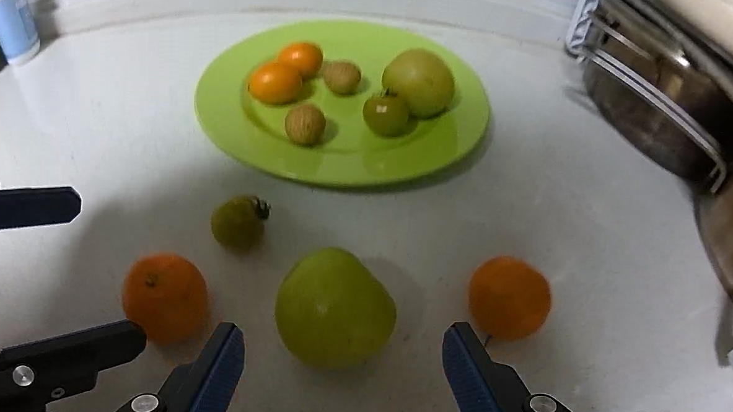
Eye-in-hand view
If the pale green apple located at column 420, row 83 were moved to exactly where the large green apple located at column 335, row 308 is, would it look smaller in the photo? no
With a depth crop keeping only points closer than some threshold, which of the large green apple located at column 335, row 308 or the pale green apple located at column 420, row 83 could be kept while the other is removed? the large green apple
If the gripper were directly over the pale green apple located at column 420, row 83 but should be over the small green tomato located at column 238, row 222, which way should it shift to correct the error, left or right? left
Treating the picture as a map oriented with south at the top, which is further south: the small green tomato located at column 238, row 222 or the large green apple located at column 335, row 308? the small green tomato
